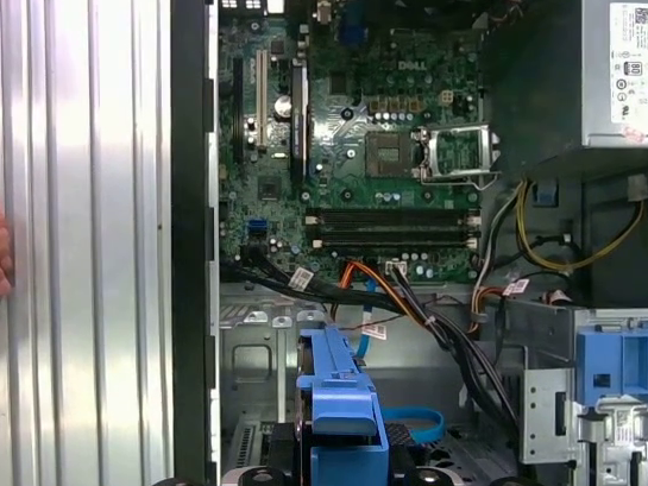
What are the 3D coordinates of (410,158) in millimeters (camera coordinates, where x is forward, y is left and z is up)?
(443, -80, 78)

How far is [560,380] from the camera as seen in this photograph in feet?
0.98

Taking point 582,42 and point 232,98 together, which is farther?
point 232,98

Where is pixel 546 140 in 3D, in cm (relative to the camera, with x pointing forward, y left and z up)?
(35.3, -16.2, 7.5)

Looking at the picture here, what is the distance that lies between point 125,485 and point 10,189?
0.30 m

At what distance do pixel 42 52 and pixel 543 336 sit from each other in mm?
497

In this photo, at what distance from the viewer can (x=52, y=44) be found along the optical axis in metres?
0.44

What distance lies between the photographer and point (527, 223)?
0.46 m

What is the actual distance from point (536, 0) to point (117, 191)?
0.39 m

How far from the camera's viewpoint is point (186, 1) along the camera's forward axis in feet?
0.90

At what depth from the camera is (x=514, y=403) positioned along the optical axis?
1.229ft

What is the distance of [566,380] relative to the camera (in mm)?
300

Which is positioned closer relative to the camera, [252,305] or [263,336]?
[252,305]

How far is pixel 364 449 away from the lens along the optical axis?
4.97 inches

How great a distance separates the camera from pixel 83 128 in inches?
17.23

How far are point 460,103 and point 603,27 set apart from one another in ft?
0.47

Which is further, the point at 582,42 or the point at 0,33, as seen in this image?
the point at 0,33
